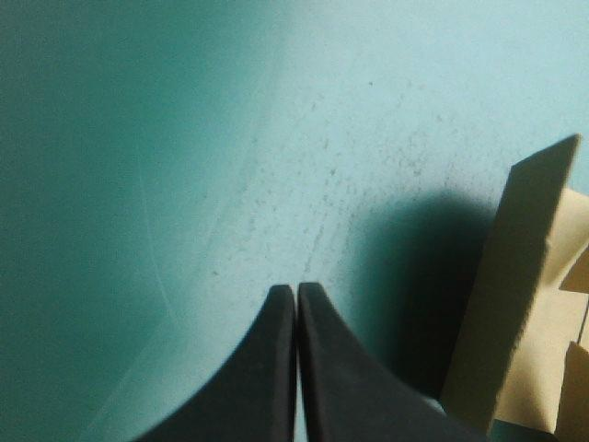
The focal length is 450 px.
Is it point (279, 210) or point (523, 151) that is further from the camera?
point (523, 151)

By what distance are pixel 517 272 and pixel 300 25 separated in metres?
0.232

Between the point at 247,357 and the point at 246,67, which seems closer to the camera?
the point at 247,357

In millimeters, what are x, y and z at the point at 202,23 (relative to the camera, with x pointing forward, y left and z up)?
(327, 64, 125)

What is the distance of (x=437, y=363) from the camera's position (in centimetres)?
33.1

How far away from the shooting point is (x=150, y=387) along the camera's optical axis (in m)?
0.270

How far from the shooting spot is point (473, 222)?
1.204 ft

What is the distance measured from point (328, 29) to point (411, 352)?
25.2 centimetres

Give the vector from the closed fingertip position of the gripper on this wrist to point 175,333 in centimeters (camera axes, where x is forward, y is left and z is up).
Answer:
(16.0, 7.3, -5.2)

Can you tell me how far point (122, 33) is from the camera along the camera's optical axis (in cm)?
30.8

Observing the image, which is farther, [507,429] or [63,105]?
[507,429]

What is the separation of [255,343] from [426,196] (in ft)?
0.967

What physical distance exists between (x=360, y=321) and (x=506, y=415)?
0.130 metres

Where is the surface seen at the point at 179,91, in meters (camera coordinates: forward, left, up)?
(0.312, 0.077, 0.073)

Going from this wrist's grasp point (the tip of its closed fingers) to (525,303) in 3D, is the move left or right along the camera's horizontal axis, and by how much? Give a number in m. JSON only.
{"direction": "right", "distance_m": 0.123}

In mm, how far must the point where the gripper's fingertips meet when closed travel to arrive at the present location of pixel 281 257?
191

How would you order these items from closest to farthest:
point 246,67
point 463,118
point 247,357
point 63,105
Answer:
point 247,357 → point 63,105 → point 246,67 → point 463,118

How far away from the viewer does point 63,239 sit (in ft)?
0.890

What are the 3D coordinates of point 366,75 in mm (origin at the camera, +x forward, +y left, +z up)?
(363, -60, 97)

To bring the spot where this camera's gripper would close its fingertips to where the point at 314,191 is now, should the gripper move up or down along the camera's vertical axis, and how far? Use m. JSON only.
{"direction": "up", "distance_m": 0.036}

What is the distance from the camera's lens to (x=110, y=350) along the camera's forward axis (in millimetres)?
267

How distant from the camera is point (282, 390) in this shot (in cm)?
7.2

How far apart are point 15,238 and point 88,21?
0.146m

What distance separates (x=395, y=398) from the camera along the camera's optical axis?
6.8 cm

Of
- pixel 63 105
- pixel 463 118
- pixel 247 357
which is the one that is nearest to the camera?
pixel 247 357

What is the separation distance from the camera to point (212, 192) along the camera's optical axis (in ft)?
0.998

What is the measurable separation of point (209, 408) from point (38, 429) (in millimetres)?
241
